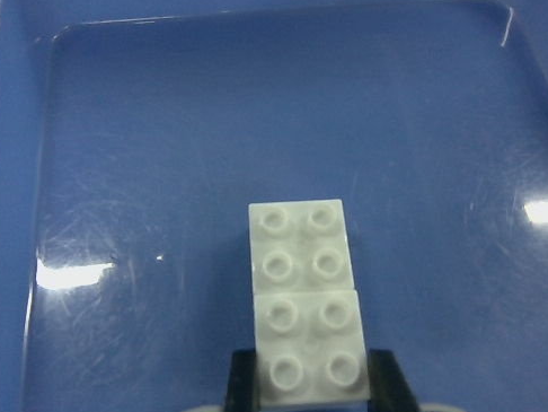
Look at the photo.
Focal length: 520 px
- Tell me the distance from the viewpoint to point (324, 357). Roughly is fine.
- 154 millimeters
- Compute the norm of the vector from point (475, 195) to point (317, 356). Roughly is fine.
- 95 millimeters
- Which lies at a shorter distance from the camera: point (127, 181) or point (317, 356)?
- point (317, 356)
